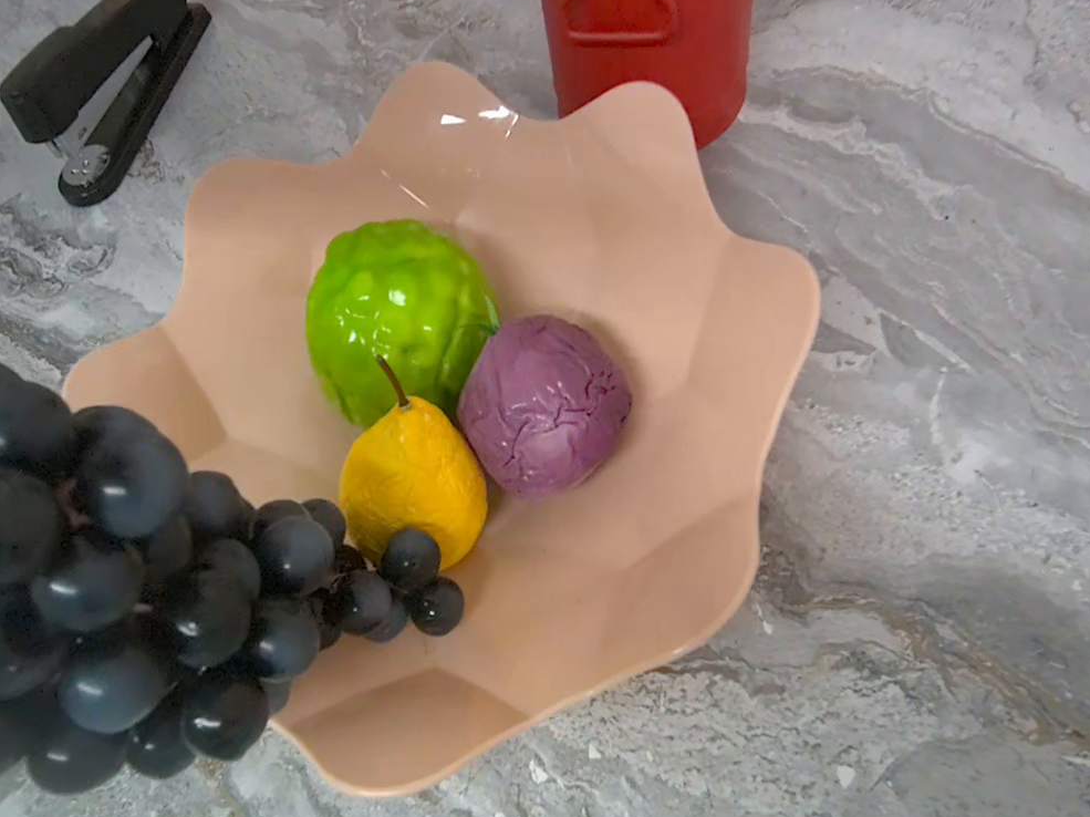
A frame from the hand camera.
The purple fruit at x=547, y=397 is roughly 2.1in across.
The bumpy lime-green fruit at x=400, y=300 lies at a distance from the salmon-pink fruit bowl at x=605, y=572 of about 4.2in.
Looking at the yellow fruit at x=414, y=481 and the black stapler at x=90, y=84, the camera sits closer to the yellow fruit.
